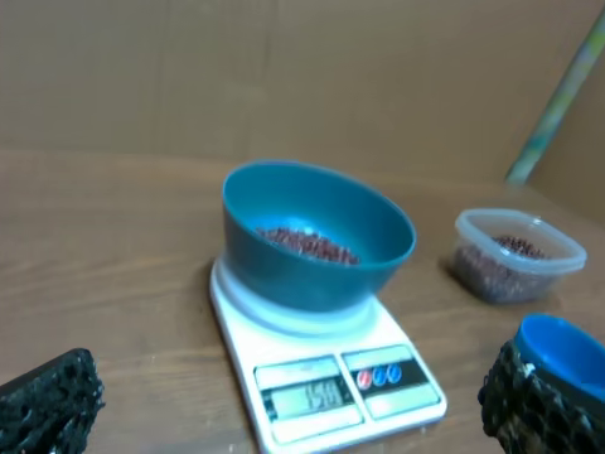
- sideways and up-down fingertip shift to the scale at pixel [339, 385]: Right 2.9 cm, then down 16.3 cm.
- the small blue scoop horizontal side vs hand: Right.
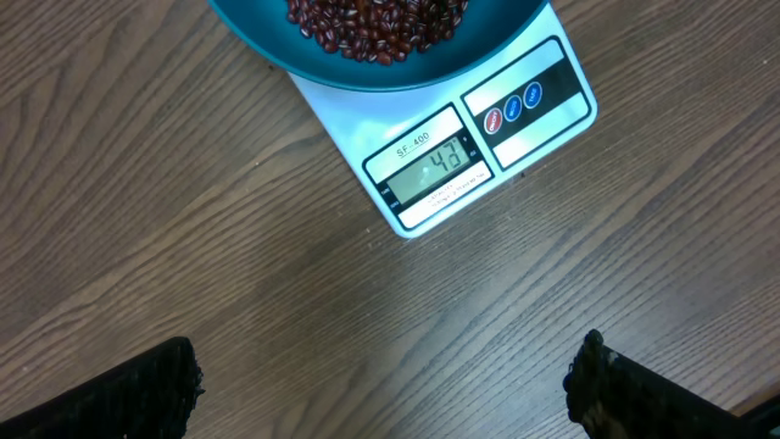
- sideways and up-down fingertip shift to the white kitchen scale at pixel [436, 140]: Right 2.9 cm, then up 0.8 cm.
